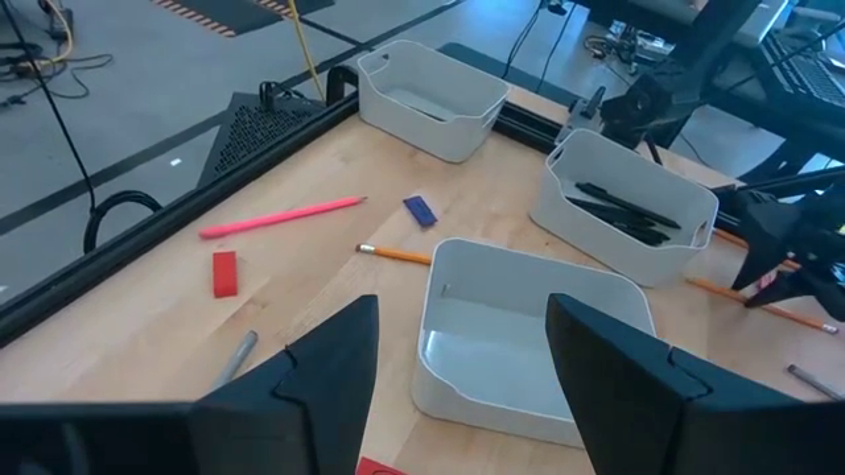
Which border of the image, right or left, is nearer to the pen located at (239, 356)?
=> left
In a top-to-bottom list of what's in the photo, would the pen located at (239, 356) be placed after the red eraser located at (225, 268)?
=> yes
